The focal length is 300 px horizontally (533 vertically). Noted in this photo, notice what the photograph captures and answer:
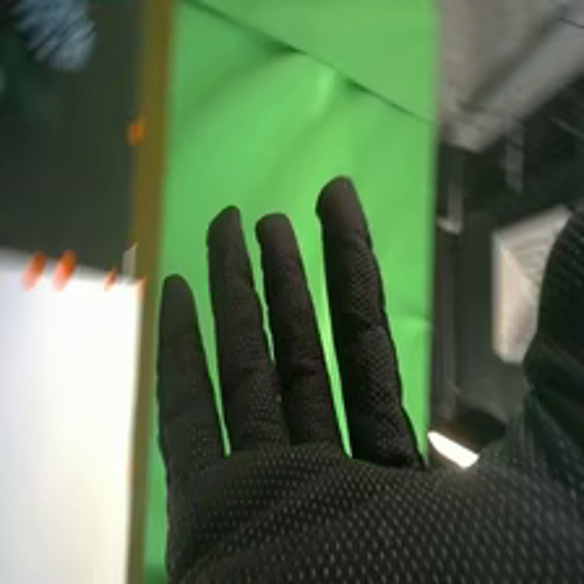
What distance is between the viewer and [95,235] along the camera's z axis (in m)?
0.281

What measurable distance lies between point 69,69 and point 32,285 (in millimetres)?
104

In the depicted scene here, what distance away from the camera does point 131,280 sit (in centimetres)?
36.3

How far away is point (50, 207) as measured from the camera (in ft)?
0.726

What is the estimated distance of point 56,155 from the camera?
8.88 inches

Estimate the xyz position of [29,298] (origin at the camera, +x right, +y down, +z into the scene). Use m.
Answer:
(-0.184, 0.003, 0.202)

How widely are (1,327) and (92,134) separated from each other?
131 millimetres

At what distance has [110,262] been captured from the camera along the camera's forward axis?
311mm

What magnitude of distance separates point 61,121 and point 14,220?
0.211ft

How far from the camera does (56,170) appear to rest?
0.741 feet

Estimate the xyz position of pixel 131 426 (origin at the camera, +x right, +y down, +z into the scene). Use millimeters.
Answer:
(-210, 99, 376)

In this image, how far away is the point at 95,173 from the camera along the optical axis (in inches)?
10.97

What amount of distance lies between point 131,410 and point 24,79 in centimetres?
24.5

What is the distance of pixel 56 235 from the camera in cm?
22.7
